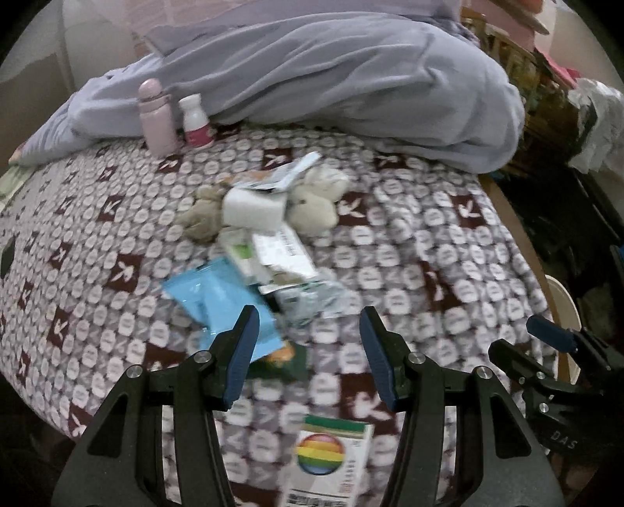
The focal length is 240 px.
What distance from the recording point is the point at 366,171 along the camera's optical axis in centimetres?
32.8

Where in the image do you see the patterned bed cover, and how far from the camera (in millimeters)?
[429, 249], 261 millimeters

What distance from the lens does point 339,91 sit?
0.28 m

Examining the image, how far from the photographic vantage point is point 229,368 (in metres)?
0.07

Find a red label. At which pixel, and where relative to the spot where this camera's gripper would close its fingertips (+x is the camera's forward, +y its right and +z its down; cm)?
(197, 123), offset (22.8, -20.3, -27.4)

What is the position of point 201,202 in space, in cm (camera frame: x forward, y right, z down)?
(26.0, -12.6, -6.2)

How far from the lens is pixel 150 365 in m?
0.18

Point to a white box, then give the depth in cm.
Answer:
(253, 208), 21.7 cm

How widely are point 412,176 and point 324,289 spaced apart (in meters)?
0.23

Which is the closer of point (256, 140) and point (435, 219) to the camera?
point (435, 219)

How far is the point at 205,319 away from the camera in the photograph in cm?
18.4

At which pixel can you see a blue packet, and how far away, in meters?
(218, 308), 0.186 meters

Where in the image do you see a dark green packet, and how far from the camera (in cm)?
(291, 361), 18.1 cm

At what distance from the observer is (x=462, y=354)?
174 mm

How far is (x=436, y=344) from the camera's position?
0.19 m

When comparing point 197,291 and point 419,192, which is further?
point 419,192

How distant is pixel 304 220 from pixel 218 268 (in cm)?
10.2

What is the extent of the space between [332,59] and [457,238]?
0.992 feet

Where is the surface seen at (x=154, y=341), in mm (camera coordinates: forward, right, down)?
(202, -162, 91)

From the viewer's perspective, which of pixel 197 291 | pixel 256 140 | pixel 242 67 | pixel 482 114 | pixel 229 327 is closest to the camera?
pixel 229 327

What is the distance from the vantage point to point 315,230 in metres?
0.26

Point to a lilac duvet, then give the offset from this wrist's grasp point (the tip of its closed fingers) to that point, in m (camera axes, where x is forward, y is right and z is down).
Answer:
[331,86], offset (0.156, 0.034, -0.279)

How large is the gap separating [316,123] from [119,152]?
487 mm
